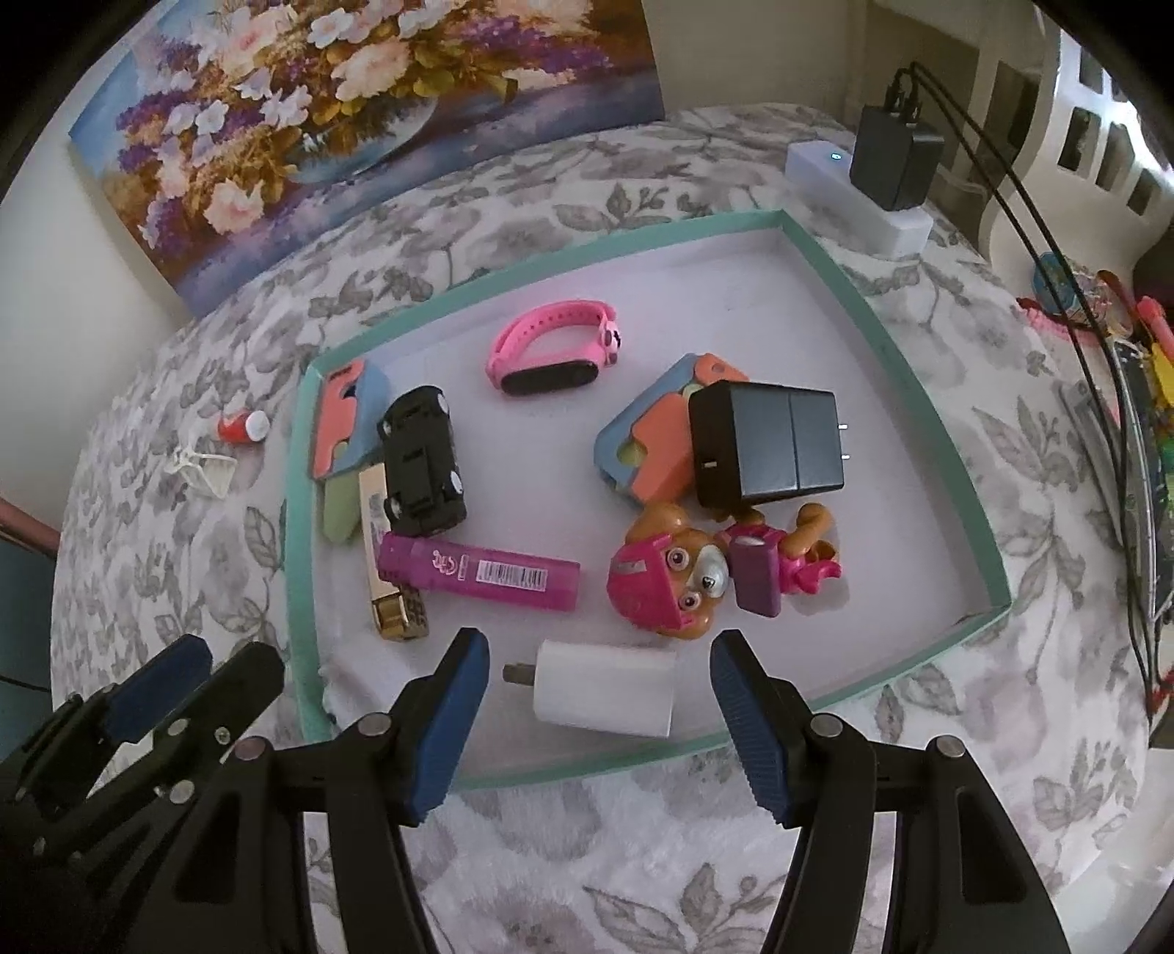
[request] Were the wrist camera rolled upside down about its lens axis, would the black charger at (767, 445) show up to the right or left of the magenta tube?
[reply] Left
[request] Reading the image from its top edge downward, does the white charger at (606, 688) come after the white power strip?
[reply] Yes
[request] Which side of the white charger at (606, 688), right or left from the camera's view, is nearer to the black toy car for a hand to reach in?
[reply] Left
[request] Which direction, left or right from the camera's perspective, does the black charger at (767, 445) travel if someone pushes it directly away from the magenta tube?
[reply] Right
